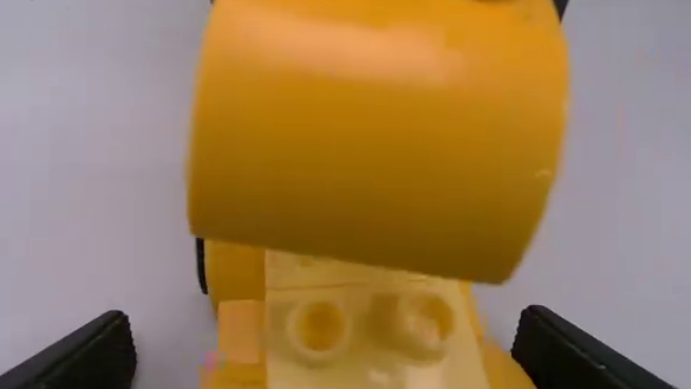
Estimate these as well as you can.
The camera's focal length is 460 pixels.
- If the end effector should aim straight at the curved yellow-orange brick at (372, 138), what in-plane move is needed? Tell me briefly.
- Translate 4 mm to the right and 58 mm up.
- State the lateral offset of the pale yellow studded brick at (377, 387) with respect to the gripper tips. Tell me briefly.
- Probably 7 mm to the right.
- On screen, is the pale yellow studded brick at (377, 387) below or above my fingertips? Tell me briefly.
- In the 2D image, the pale yellow studded brick at (377, 387) is below the fingertips.
